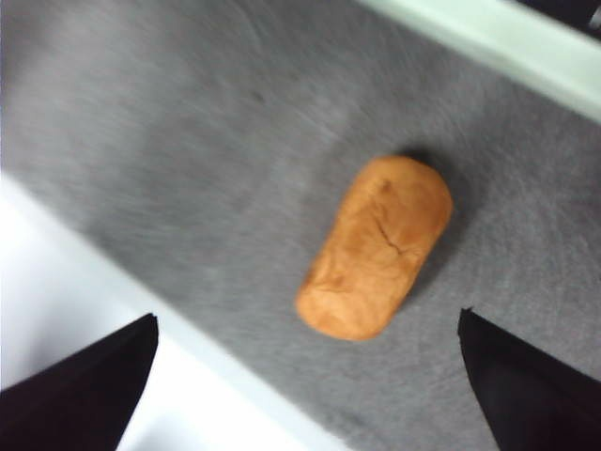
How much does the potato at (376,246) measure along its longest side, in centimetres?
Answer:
8.9 cm.
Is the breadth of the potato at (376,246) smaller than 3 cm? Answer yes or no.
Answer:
No.
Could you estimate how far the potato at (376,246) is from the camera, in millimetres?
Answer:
181 mm.
